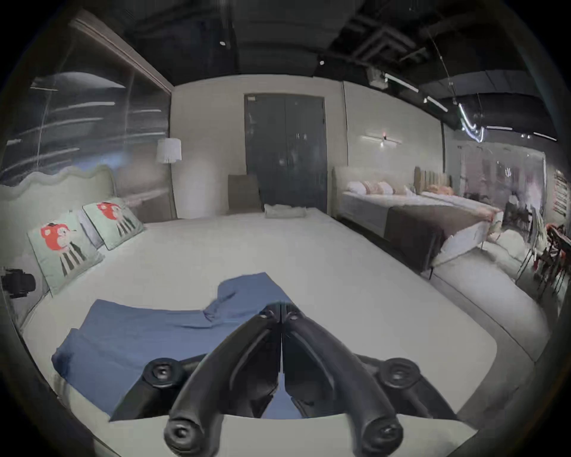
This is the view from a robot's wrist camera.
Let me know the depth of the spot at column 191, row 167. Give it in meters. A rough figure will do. 2.49 m
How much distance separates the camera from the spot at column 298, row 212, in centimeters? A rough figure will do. 117 cm
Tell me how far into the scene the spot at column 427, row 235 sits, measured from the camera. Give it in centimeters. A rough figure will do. 110 cm
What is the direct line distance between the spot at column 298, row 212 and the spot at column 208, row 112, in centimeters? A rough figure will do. 261 cm
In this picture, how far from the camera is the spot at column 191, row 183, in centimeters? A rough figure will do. 257 cm
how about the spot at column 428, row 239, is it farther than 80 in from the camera No
